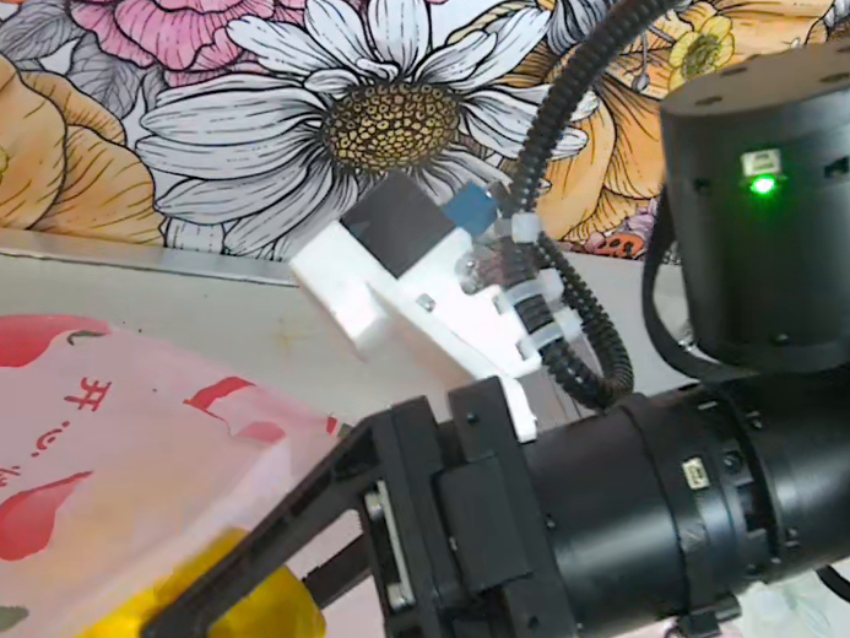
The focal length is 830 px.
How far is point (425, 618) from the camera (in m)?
0.189
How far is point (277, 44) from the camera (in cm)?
54.4
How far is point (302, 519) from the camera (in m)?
0.205
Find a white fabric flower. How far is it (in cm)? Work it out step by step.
Pixel: (367, 101)
Edge pixels: (154, 173), (530, 49)
Size in pixels = sqrt((530 - 154)**2 + (173 - 49)**2) = 396 px
Real size ~ 28.5 cm
Distance = focal length * real size / size in pixels = 830 * 28.5 / 396 = 59.7 cm
